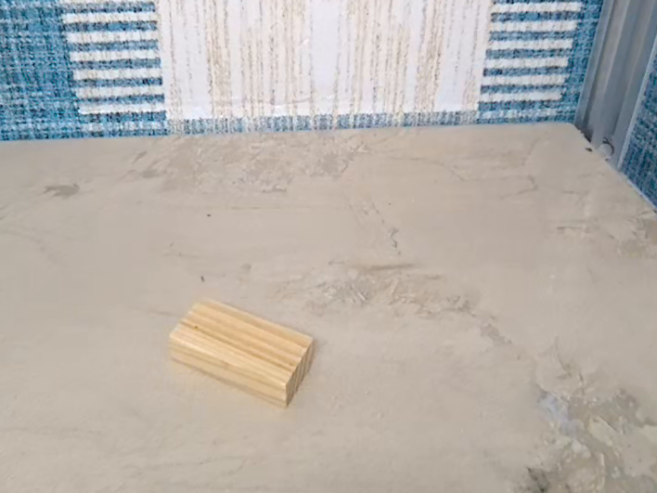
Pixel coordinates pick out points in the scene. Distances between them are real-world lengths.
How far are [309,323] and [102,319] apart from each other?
4.05 inches

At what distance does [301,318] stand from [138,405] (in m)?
0.087

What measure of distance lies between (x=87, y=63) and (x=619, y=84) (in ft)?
1.351

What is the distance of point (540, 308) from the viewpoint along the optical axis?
0.329m

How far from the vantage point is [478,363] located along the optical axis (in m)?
0.299

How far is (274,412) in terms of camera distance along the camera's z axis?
272 millimetres

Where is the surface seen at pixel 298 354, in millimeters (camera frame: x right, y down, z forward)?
(-14, 43, 278)

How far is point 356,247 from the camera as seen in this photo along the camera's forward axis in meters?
0.363

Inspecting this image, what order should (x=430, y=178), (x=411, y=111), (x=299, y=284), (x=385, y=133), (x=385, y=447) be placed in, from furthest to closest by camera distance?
(x=411, y=111) > (x=385, y=133) > (x=430, y=178) > (x=299, y=284) > (x=385, y=447)

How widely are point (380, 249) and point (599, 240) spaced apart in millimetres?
129

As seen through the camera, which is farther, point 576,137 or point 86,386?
point 576,137

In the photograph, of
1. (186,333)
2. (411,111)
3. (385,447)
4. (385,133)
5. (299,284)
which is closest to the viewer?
(385,447)

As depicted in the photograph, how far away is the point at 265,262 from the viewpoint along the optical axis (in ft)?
1.145

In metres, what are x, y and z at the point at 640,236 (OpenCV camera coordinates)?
(0.182, -0.007, 0.382)

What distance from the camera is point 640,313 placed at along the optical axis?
331 mm

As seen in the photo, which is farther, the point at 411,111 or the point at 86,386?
the point at 411,111

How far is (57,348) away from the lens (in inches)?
11.53

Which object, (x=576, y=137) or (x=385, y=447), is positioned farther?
(x=576, y=137)

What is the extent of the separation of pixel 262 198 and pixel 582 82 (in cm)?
29.7

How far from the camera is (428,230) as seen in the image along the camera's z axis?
378mm

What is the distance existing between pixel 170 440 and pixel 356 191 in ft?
0.660

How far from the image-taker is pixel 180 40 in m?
0.465

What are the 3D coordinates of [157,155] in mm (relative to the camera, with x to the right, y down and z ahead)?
(-122, -61, 434)
